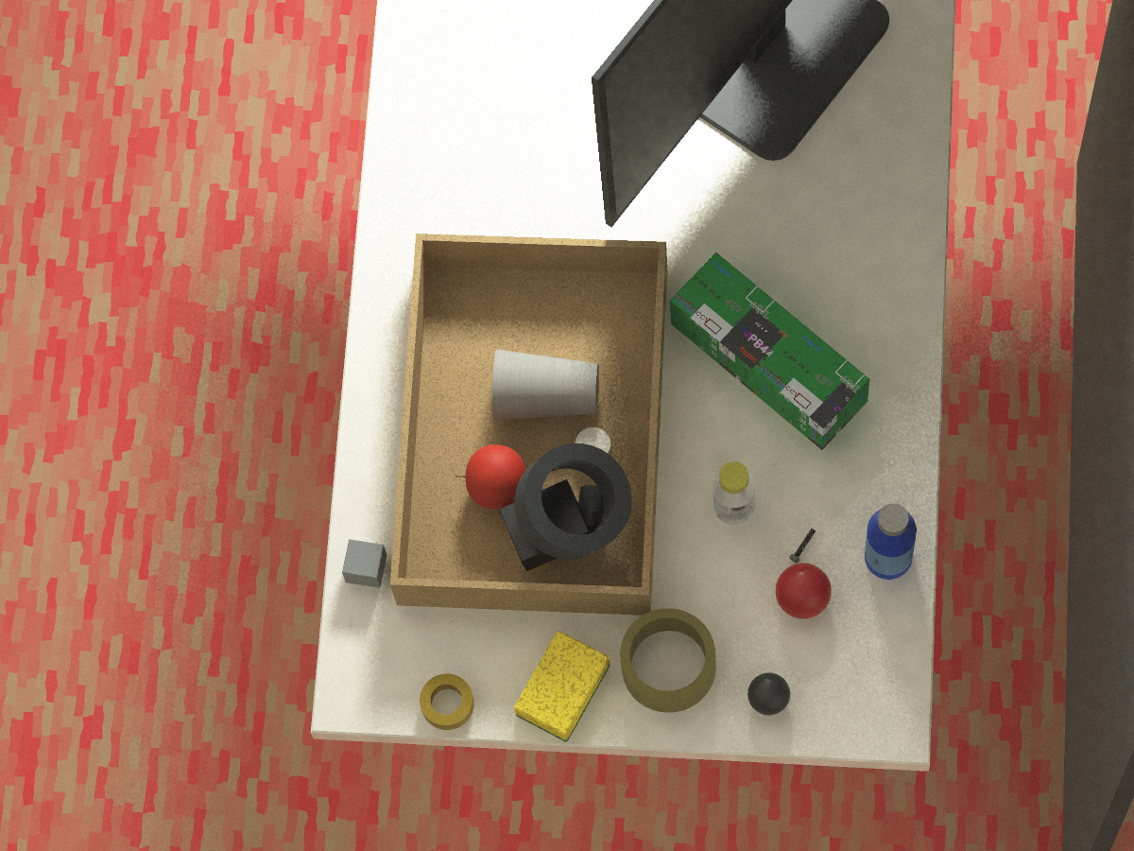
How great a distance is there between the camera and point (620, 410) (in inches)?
147.00

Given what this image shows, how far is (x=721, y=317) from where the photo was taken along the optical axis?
3.691 meters

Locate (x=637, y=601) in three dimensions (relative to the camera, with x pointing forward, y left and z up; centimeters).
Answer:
(361.9, -7.1, -17.7)

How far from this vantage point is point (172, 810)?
14.246 ft

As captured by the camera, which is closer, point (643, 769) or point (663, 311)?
point (663, 311)

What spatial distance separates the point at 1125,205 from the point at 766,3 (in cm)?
45.3

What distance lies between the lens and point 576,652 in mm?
3623

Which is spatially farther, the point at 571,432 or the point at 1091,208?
the point at 1091,208

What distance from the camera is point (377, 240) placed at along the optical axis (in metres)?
3.812

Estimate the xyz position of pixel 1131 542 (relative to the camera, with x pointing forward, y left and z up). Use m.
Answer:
(3.568, -0.560, -0.116)

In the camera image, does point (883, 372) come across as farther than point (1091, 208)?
No

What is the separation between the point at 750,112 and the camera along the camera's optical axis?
382.9 cm

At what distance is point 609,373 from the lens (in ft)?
12.296

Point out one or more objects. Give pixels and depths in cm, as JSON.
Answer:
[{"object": "ball", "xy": [768, 693], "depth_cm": 358.7}, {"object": "bottle", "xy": [890, 542], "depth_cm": 356.6}]

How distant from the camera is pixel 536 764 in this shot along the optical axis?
14.237 feet

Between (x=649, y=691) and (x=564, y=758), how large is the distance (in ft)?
2.524

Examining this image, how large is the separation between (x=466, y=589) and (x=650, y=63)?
1.841 ft

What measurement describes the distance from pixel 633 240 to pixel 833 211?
230 millimetres
